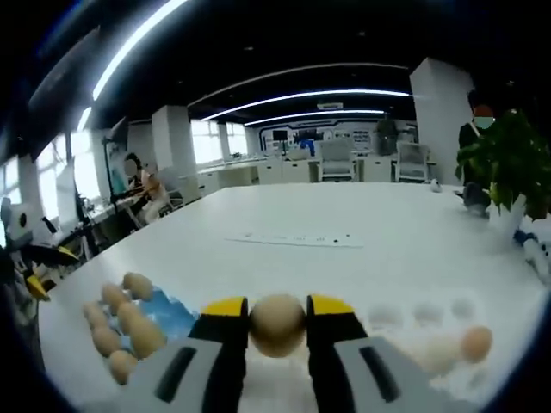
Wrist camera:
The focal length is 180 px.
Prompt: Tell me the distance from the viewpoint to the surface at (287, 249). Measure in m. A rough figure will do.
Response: It's about 0.35m away.

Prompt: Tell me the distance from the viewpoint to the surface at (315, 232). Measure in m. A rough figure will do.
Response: It's about 0.40m away.

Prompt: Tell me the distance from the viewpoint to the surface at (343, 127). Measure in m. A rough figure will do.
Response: It's about 5.59m away.

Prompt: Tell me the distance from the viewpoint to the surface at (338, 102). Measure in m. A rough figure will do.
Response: It's about 5.13m away.

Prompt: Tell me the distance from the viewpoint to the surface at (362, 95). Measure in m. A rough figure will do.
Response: It's about 4.44m away.

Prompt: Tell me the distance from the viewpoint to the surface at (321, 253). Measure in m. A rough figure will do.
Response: It's about 0.32m away.

